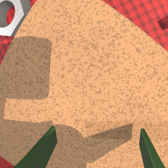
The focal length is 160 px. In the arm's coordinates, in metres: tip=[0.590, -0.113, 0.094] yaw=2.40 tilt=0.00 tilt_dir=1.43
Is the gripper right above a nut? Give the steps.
Nut: at (2, 11)
Going straight down, the gripper lands at: (98, 127)
Offset right in the image ≈ -0.094 m
Offset up in the image ≈ 0.106 m
Image right, in the arm's axes = (cos(yaw), sin(yaw)) = (cos(2.40), sin(2.40)) = (-0.737, 0.675)
Image up, in the arm's axes = (-sin(yaw), cos(yaw)) = (-0.675, -0.737)
Move = offset right · image right + offset up · image up = -0.094 · (-0.737, 0.675) + 0.106 · (-0.675, -0.737) = (-0.002, -0.142) m
Target = tip + move = (0.590, -0.113) + (-0.002, -0.142) = (0.588, -0.255) m
Distance to move = √((-0.002)² + (-0.142)²) = 0.142 m
Lined up (within 0.02 m)? 0.142 ≥ 0.02, so no
